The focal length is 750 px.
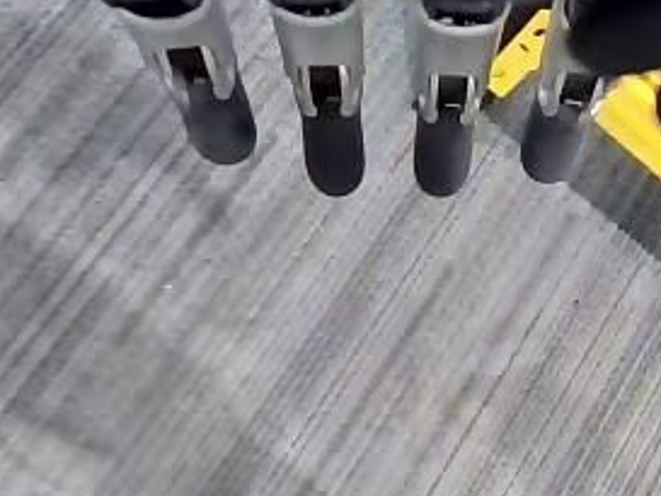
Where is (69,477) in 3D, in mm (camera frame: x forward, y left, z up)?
(556, 186, -166)

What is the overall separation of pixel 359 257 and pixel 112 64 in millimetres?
232

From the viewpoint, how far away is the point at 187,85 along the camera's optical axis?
15.1 centimetres

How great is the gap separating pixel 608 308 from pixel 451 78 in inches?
21.62

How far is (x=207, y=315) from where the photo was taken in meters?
0.59

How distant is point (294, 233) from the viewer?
0.61 meters

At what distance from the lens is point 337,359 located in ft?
1.97

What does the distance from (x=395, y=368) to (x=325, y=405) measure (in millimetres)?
64

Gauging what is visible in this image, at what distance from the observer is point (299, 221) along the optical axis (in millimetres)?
614

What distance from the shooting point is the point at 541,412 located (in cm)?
62.3

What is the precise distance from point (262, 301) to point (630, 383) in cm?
33.4

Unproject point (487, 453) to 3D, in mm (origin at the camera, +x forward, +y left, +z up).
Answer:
(607, -132, -171)

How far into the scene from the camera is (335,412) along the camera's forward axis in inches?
23.28

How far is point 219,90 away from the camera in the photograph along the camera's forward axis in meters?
0.15

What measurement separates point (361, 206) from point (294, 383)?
6.04 inches

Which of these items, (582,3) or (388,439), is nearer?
(582,3)

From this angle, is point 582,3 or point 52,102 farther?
point 52,102

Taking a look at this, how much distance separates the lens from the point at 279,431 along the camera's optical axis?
1.911 feet

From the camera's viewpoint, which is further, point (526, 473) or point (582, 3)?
point (526, 473)

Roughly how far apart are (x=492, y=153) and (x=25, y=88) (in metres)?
0.36

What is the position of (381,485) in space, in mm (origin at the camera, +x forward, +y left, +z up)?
(588, -41, -189)
